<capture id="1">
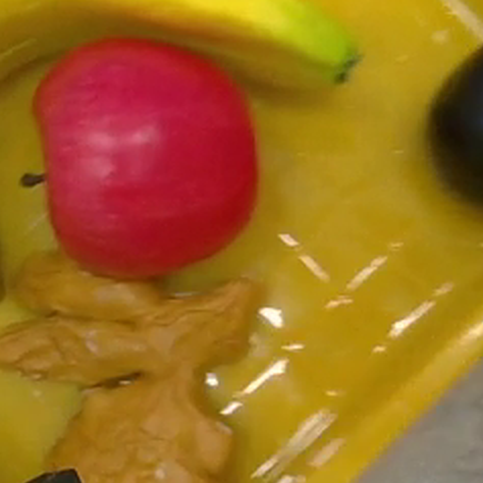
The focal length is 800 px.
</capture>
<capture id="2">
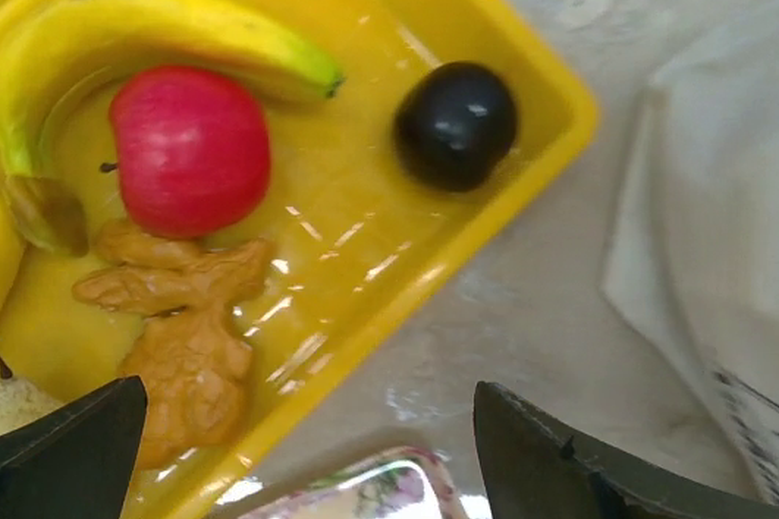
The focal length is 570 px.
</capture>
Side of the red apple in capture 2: left.
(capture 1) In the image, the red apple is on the left.
